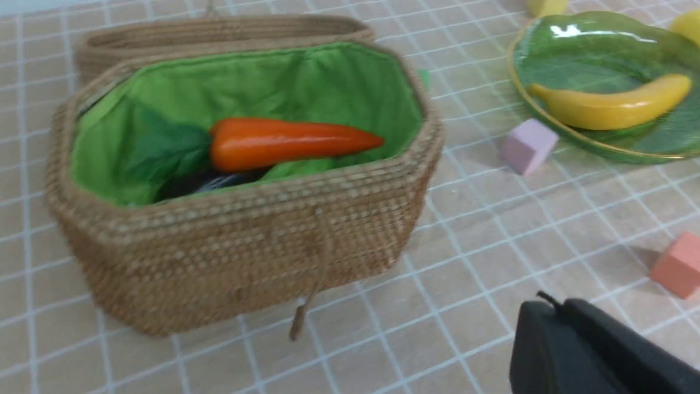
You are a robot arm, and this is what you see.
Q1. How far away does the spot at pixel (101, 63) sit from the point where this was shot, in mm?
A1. 505 mm

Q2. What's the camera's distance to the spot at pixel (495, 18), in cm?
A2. 75 cm

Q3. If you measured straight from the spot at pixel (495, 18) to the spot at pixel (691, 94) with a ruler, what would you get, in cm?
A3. 26 cm

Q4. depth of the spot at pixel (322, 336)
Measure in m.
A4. 0.42 m

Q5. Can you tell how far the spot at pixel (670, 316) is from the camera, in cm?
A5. 45 cm

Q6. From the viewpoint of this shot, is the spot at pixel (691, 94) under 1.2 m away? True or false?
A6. true

